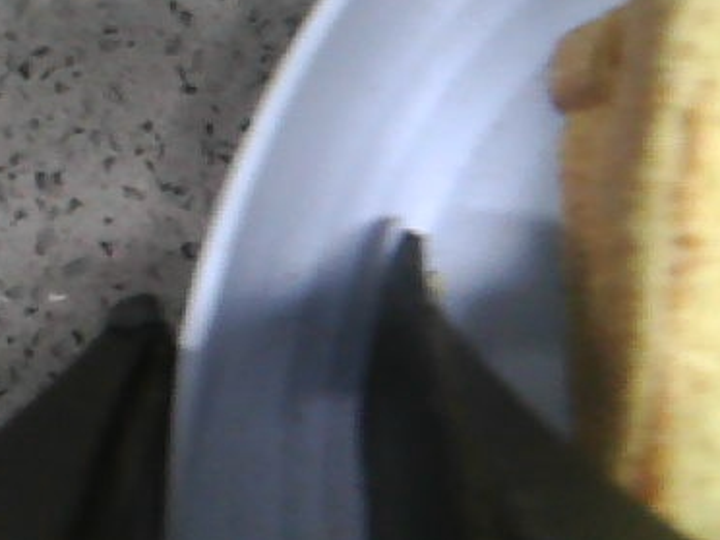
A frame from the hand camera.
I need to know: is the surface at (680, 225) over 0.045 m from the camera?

yep

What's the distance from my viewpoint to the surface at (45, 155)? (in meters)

0.130 m

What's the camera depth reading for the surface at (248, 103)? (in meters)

0.135 m

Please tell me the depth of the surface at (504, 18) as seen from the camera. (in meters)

0.131 m

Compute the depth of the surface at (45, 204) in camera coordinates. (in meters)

0.130 m

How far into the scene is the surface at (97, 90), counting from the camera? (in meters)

0.131 m

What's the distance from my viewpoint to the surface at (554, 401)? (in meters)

0.140 m

